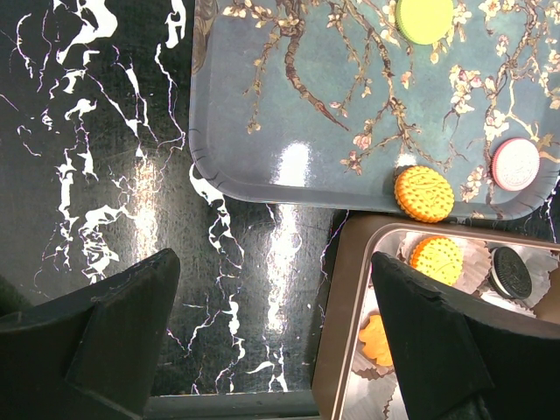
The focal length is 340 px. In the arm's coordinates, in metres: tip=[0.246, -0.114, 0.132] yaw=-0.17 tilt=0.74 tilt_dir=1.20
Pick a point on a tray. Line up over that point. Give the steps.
Tray: pixel (313, 101)
Spot straight below the gripper: (250, 215)
Error right in the picture ≈ 0.047 m
Error up in the picture ≈ 0.087 m
Picture right, in the arm's axes = (cos(yaw), sin(yaw)) = (cos(-0.17), sin(-0.17)) = (0.986, -0.169)
Picture up, in the arm's axes = (-sin(yaw), cos(yaw)) = (0.169, 0.986)
Move = error right × picture right + error up × picture up = 0.047 × (0.986, -0.169) + 0.087 × (0.169, 0.986) = (0.061, 0.078) m
New position = tip + move = (0.246, -0.114) + (0.061, 0.078) = (0.307, -0.036) m
Distance to move = √(0.061² + 0.078²) = 0.099 m
Lined up to begin with (within 0.02 m)? 0.099 ≥ 0.02, so no
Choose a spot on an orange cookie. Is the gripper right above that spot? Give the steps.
Orange cookie: pixel (424, 196)
Spot straight below the gripper: (250, 215)
Error right in the picture ≈ 0.129 m
Error up in the picture ≈ 0.016 m
Picture right, in the arm's axes = (cos(yaw), sin(yaw)) = (cos(-0.17), sin(-0.17)) = (0.986, -0.169)
Picture up, in the arm's axes = (-sin(yaw), cos(yaw)) = (0.169, 0.986)
Move = error right × picture right + error up × picture up = 0.129 × (0.986, -0.169) + 0.016 × (0.169, 0.986) = (0.130, -0.006) m
New position = tip + move = (0.246, -0.114) + (0.130, -0.006) = (0.376, -0.120) m
Distance to move = √(0.130² + (-0.006)²) = 0.130 m
Lined up (within 0.02 m)? 0.130 ≥ 0.02, so no
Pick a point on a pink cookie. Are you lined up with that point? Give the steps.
Pink cookie: pixel (516, 161)
Spot straight below the gripper: (250, 215)
Error right in the picture ≈ 0.227 m
Error up in the picture ≈ 0.044 m
Picture right, in the arm's axes = (cos(yaw), sin(yaw)) = (cos(-0.17), sin(-0.17)) = (0.986, -0.169)
Picture up, in the arm's axes = (-sin(yaw), cos(yaw)) = (0.169, 0.986)
Move = error right × picture right + error up × picture up = 0.227 × (0.986, -0.169) + 0.044 × (0.169, 0.986) = (0.231, 0.005) m
New position = tip + move = (0.246, -0.114) + (0.231, 0.005) = (0.477, -0.109) m
Distance to move = √(0.231² + 0.005²) = 0.231 m
Lined up (within 0.02 m)? 0.231 ≥ 0.02, so no
